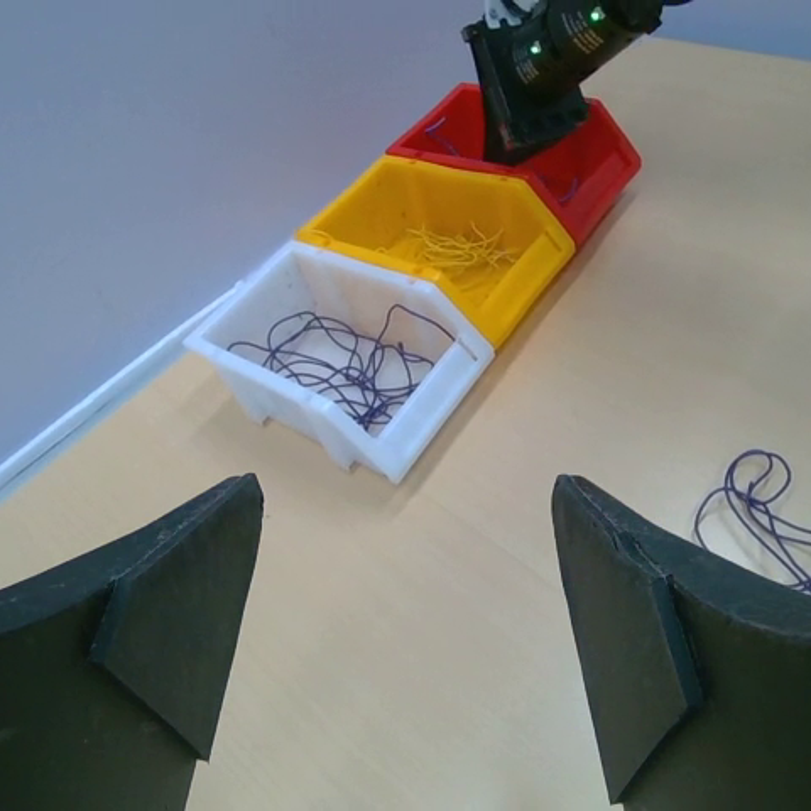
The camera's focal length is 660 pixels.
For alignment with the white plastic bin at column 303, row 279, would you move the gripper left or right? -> Should be left.
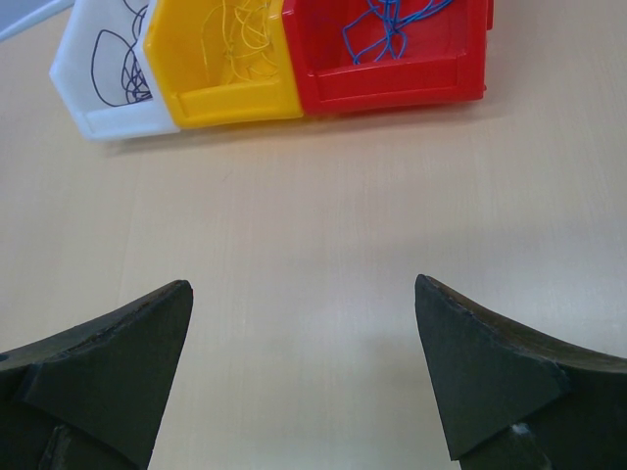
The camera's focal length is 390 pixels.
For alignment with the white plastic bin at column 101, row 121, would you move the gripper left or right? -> Should be left.
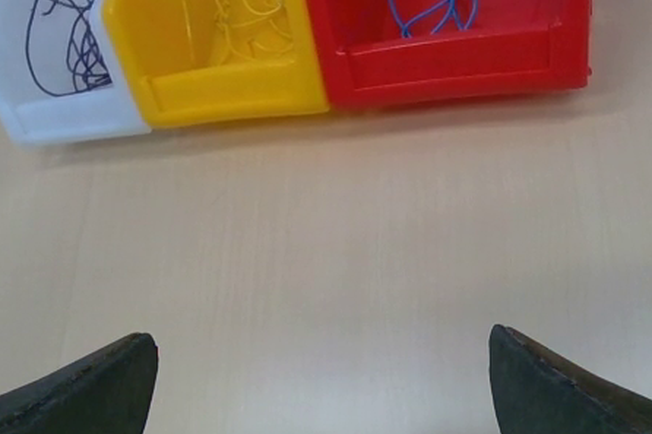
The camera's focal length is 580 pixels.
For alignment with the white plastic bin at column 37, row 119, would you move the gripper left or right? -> Should be left.
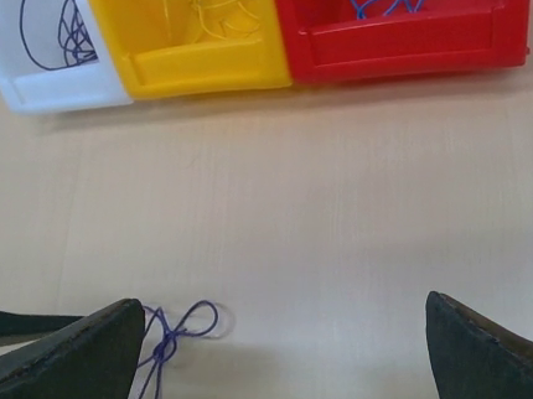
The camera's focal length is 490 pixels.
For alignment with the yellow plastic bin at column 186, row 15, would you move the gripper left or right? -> Should be left.
